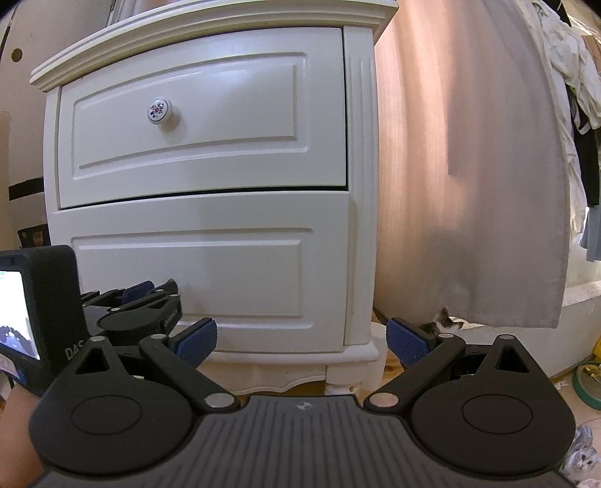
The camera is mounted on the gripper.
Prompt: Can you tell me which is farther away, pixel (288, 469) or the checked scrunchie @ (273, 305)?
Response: checked scrunchie not visible

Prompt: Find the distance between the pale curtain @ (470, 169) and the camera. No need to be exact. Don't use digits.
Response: six hundred ninety-six millimetres

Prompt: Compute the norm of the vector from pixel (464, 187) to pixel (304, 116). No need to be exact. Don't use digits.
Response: six hundred sixty-nine millimetres

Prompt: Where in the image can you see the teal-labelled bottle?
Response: can't see any teal-labelled bottle

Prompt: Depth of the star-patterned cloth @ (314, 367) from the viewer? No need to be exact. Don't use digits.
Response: not visible

